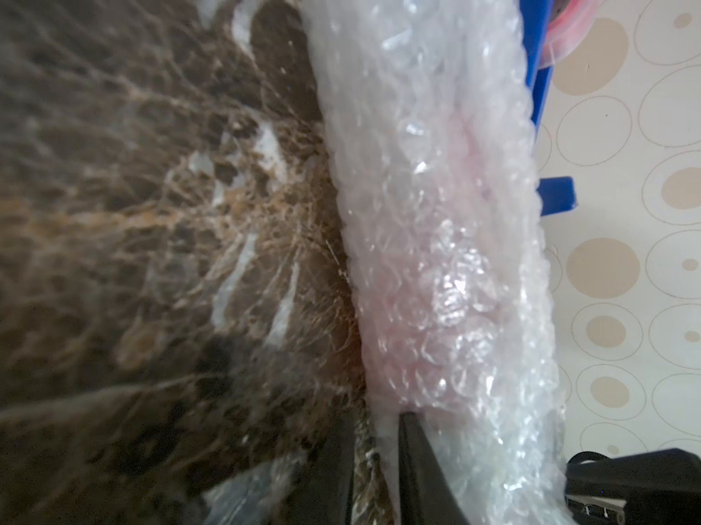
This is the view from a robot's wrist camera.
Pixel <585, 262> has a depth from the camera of 50.7 cm.
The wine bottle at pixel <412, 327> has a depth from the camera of 8.6 cm.
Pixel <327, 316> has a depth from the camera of 9.8 cm.
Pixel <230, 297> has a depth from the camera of 7.4 cm.
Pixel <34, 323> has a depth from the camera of 5.0 cm.
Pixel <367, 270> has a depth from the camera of 8.9 cm.
